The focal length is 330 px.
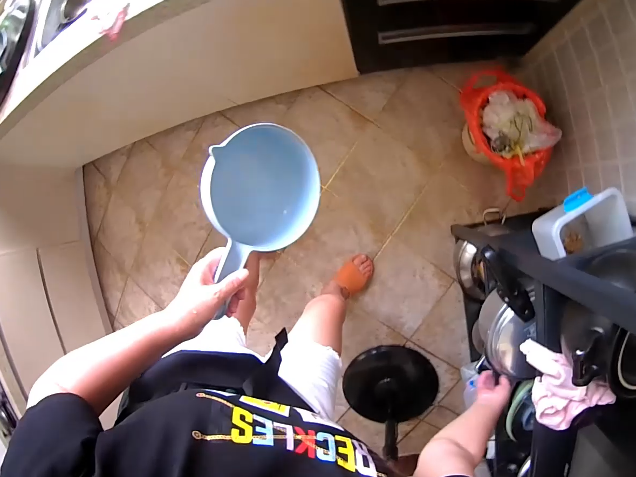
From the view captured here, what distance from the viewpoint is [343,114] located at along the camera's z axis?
1179mm

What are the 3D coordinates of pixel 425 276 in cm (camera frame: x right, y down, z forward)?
(39.8, 14.5, 119.0)

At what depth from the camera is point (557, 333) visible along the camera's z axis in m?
0.42

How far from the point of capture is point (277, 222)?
458mm

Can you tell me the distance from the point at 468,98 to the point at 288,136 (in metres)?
0.69

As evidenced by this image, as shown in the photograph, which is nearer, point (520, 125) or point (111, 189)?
point (520, 125)

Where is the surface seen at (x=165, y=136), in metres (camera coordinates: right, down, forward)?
(-0.695, -0.430, 1.327)

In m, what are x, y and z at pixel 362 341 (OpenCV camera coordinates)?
(0.166, 0.413, 1.277)

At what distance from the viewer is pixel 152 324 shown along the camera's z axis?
1.149 feet

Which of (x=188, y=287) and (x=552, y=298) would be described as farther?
(x=552, y=298)

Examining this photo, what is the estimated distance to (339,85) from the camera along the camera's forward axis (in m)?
1.18

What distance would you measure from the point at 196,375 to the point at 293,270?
0.88m

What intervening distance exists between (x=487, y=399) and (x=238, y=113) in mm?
1273

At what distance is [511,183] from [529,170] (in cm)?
6.8

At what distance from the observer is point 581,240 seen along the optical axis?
69.4cm

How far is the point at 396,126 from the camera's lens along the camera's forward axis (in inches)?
44.64

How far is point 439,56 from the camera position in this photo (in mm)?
1049

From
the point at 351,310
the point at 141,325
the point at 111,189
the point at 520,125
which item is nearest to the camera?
the point at 141,325

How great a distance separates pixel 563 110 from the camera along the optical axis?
30.53 inches

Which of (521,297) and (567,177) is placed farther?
(567,177)

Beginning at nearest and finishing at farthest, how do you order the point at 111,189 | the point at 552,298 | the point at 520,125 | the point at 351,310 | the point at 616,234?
the point at 552,298 < the point at 616,234 < the point at 520,125 < the point at 351,310 < the point at 111,189

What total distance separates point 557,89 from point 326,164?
2.807ft

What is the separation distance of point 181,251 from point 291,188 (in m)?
1.13
